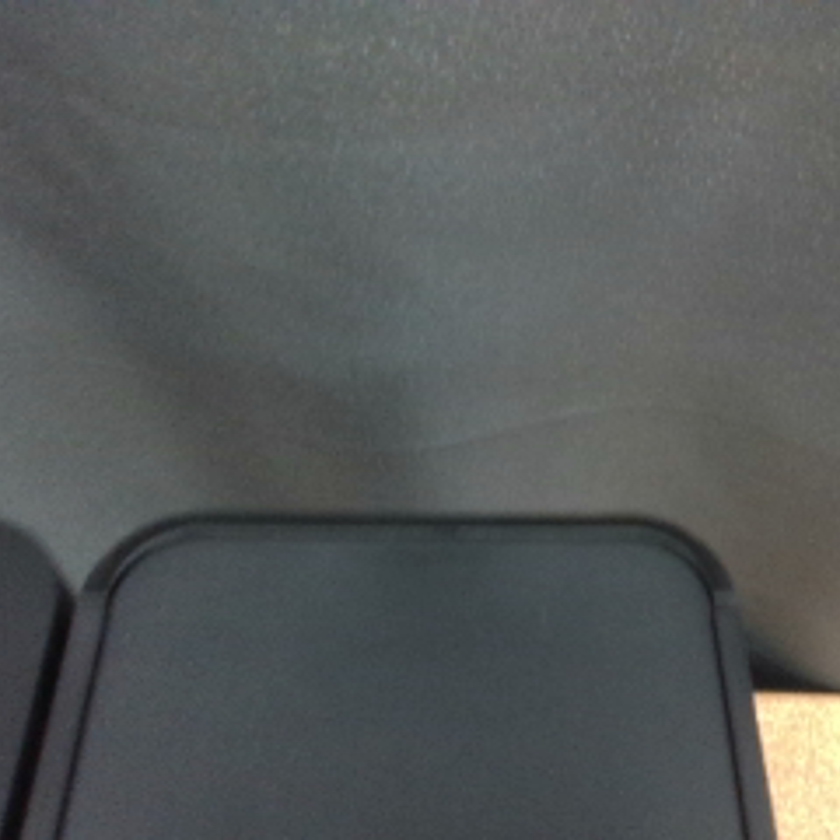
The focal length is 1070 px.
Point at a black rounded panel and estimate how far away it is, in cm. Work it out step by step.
Pixel: (397, 684)
Edge pixels: (61, 677), (750, 677)
Size in the image = 750 - 61 = 689 px
Physical size ≈ 11.9 cm
Distance from the camera = focal length * physical size / size in the image = 1070 * 11.9 / 689 = 18.5 cm
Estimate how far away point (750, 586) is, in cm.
45.9
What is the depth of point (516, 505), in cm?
40.1
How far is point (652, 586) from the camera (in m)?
0.20
